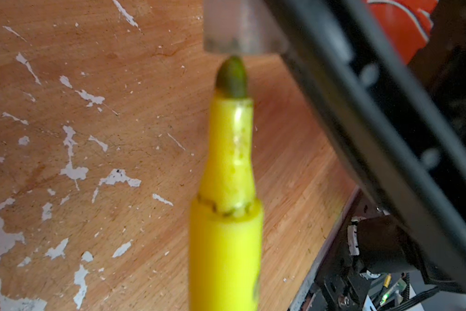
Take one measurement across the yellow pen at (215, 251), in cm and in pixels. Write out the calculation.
Actual size ≈ 1.5 cm
Opposite edges: (188, 250), (261, 254)
Apparent size = √((261 - 188)² + (254 - 250)²) = 73 px
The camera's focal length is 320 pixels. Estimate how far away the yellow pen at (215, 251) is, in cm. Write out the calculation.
Depth = focal length · actual size / apparent size = 320 · 1.5 / 73 = 6.6 cm
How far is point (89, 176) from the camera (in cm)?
21.6
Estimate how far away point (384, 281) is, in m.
0.414
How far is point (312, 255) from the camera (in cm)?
34.5
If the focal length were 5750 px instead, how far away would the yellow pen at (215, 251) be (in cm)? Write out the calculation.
Depth = focal length · actual size / apparent size = 5750 · 1.5 / 73 = 118.2 cm
